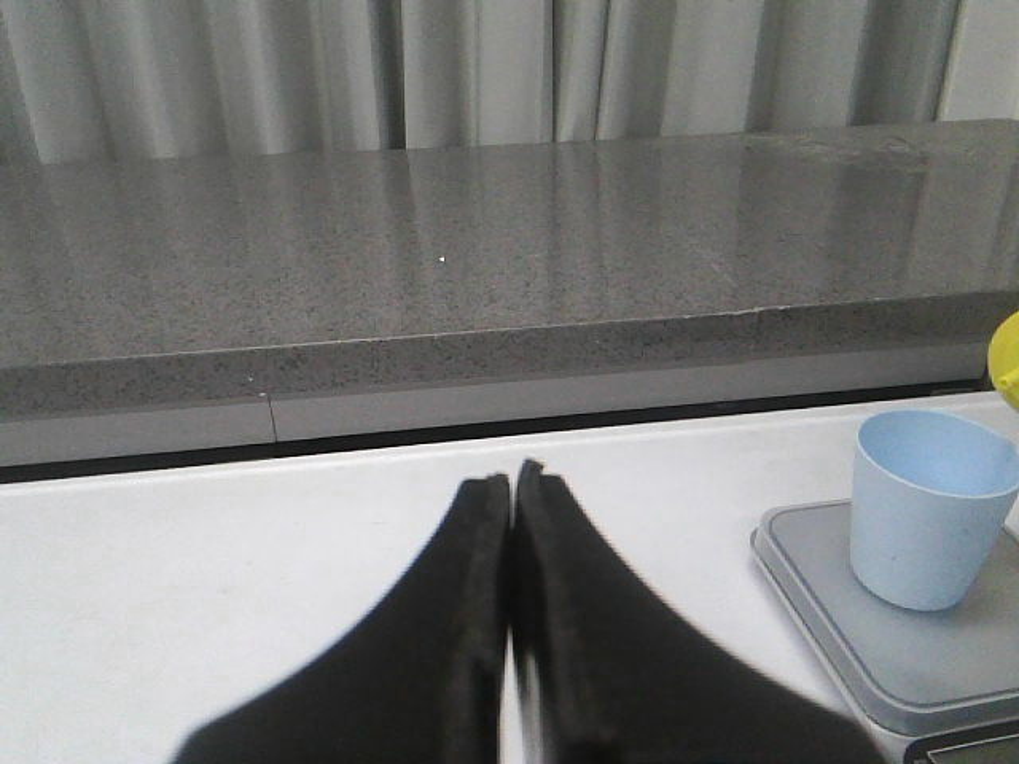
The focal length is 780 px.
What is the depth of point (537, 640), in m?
0.089
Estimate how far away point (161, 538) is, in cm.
50.9
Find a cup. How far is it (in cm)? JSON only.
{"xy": [932, 505], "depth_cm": 35.3}
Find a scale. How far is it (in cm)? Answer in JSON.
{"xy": [929, 680], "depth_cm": 36.3}
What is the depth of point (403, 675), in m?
0.068
